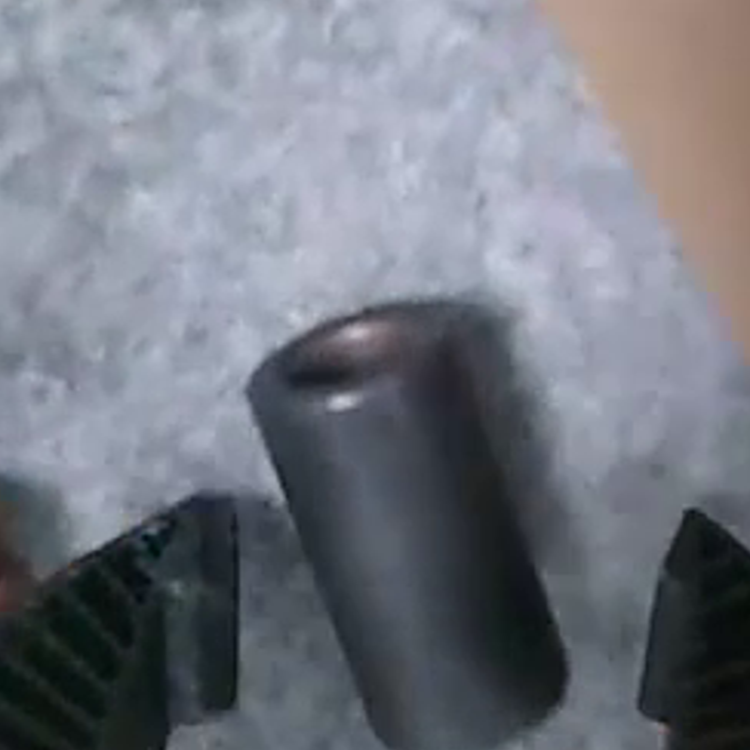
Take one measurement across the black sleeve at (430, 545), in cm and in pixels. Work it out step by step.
Real size ≈ 3.8 cm
Endpoints: (360, 311), (491, 749)
Size in the image = sqrt((491 - 360)^2 + (749 - 311)^2) = 457 px
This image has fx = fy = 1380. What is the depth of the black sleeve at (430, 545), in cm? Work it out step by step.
Distance from the camera = focal length * real size / size in the image = 1380 * 3.8 / 457 = 11.5 cm
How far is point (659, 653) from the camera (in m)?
0.11
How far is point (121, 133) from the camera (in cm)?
11.3
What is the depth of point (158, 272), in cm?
11.6
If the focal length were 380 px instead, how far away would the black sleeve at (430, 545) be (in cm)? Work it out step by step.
Distance from the camera = focal length * real size / size in the image = 380 * 3.8 / 457 = 3.2 cm
